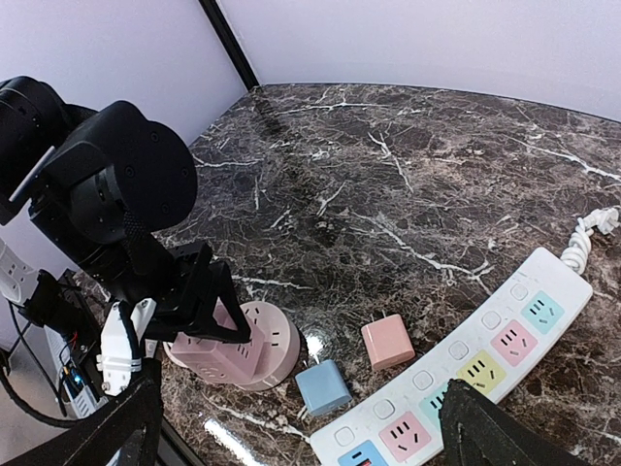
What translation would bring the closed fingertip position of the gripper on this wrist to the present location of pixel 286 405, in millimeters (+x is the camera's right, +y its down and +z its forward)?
(-16, 126, 222)

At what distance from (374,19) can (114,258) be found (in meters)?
0.63

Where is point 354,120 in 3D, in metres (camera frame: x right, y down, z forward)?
(0.099, -0.210, 0.588)

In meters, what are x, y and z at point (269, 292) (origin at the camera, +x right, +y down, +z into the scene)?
(-0.041, 0.074, 0.417)

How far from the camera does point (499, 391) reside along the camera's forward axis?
0.732 feet

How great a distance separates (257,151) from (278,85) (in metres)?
0.29

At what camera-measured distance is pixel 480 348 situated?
25.3cm

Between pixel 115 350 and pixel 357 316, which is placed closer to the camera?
pixel 115 350

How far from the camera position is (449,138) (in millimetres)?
471

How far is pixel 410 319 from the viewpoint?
0.33m

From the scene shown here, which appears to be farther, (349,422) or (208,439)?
(208,439)

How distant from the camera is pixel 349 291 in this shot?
37.6 cm

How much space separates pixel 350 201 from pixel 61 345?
59.4cm

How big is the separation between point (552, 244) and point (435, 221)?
0.15m

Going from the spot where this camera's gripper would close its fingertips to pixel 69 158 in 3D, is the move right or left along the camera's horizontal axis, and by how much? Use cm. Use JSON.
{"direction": "left", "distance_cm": 11.5}

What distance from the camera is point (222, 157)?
67.9 cm

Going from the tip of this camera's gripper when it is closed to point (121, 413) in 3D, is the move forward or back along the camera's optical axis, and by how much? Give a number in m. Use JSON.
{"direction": "back", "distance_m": 0.024}

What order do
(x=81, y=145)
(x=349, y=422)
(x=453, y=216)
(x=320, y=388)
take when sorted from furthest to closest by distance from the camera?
1. (x=453, y=216)
2. (x=320, y=388)
3. (x=349, y=422)
4. (x=81, y=145)

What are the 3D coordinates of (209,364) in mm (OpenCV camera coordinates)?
(-82, 117, 275)

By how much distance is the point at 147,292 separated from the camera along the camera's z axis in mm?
221

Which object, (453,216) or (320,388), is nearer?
(320,388)

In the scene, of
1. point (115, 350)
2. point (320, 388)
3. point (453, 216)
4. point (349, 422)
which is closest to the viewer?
point (115, 350)

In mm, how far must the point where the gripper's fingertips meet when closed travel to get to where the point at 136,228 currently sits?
111

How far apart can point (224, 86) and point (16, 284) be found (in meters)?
0.74

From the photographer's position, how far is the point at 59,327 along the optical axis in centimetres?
46.5

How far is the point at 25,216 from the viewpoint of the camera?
56.7 centimetres

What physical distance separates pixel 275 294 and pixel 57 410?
0.44 m
